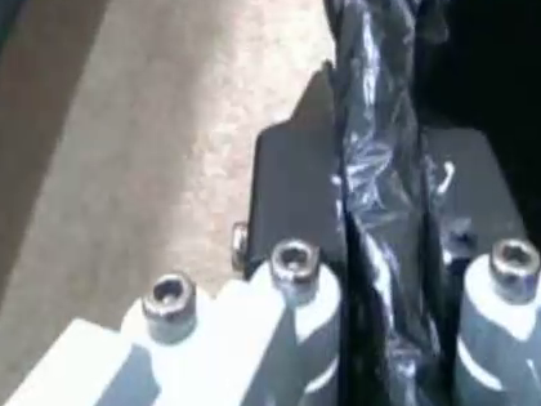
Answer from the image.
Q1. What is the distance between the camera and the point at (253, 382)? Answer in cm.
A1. 7 cm.

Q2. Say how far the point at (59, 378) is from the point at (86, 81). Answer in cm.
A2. 59 cm.

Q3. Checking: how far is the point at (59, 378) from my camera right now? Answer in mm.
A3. 79 mm.

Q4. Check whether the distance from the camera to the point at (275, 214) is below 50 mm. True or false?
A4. False.

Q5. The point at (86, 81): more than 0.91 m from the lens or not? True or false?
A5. False.

